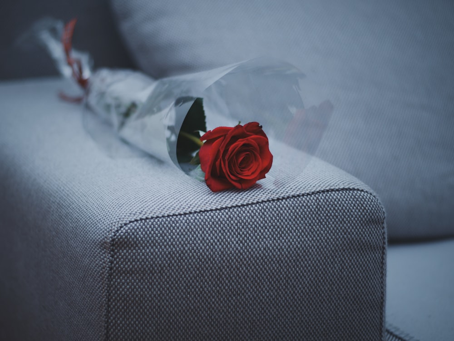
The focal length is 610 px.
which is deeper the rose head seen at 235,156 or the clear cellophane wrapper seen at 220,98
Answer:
the clear cellophane wrapper
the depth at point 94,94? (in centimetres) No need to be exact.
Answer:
75 centimetres
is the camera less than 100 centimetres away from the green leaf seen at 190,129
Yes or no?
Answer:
yes
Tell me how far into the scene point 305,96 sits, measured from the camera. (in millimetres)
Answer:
567 millimetres
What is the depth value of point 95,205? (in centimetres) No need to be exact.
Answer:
52 centimetres
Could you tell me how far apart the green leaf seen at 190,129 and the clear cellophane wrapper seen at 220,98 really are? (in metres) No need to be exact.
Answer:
0.06 metres
